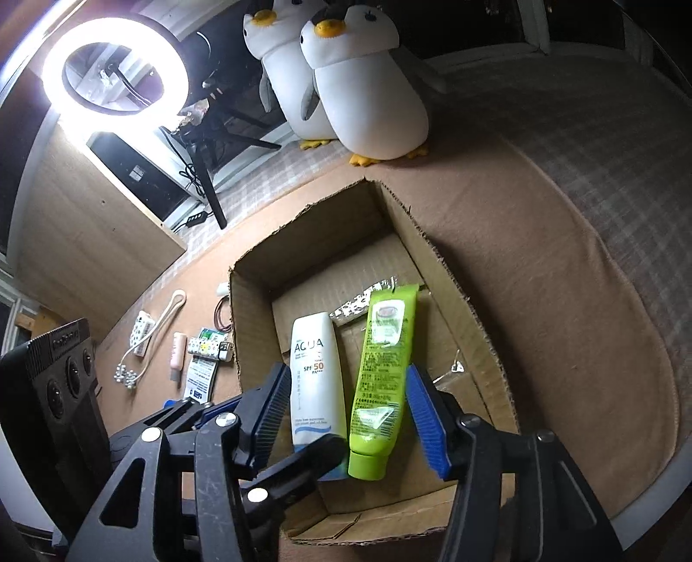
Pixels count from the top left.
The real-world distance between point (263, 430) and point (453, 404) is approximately 6.5 cm.
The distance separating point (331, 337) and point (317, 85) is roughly 27.5 cm.
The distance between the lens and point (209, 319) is 34.0 cm.
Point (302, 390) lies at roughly 20.1 cm from the camera.
